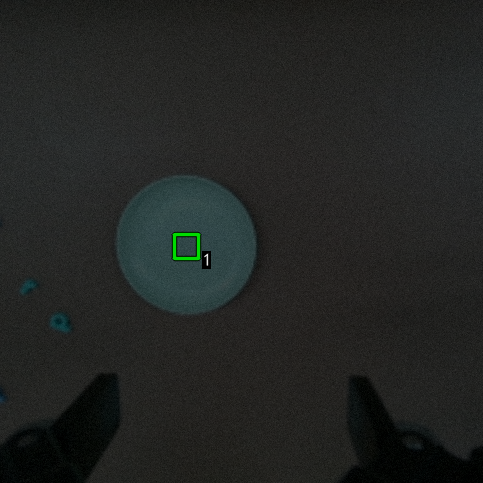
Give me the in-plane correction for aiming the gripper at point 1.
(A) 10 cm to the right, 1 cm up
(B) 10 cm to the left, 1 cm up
(B)

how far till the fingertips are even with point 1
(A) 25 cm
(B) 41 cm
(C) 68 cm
(B)

